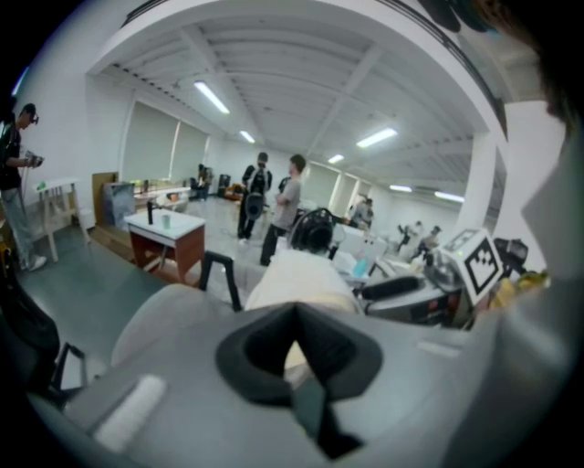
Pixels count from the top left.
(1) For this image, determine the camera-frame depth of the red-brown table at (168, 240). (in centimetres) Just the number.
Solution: 75.0
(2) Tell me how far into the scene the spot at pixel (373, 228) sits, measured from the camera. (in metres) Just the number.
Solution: 5.268
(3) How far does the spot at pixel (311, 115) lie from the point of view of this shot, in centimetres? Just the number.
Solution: 246.2
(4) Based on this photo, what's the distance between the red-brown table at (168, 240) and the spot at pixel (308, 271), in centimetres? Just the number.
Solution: 102.2
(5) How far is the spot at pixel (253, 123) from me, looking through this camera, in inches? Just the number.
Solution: 131.7
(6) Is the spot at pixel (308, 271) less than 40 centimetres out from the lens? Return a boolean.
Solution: True
